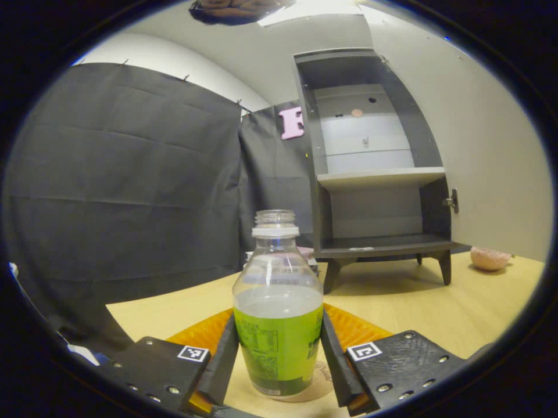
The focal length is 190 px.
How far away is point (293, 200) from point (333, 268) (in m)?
0.715

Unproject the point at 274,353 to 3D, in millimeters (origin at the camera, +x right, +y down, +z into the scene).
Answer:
(-2, 105, 85)

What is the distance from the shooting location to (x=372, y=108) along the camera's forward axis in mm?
695

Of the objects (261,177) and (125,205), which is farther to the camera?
(261,177)

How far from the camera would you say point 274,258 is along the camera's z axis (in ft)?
0.364

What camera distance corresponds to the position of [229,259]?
1.112m

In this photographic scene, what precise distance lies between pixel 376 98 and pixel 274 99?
2.894 meters

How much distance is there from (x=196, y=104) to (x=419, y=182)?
1457mm

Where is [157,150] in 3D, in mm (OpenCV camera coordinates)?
(-675, -378, 836)

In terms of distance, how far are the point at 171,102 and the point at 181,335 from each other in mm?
1388

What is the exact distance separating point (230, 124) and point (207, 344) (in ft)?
5.308

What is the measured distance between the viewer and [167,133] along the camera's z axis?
886 mm

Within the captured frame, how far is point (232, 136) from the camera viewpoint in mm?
1375

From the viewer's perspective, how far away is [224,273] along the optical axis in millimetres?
1063

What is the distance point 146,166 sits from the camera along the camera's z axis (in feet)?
2.558

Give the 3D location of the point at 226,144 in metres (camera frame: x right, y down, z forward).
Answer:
(-0.397, -0.563, 1.301)

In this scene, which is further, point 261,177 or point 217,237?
point 261,177

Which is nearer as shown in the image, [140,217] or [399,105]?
[399,105]

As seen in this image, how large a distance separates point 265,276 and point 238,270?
112.8cm

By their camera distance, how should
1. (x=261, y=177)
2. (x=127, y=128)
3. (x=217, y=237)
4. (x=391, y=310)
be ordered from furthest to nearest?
(x=261, y=177) > (x=217, y=237) > (x=127, y=128) > (x=391, y=310)

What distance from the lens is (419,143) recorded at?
498 millimetres

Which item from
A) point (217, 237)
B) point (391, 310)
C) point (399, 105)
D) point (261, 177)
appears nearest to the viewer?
point (391, 310)

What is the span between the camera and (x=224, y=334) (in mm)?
89
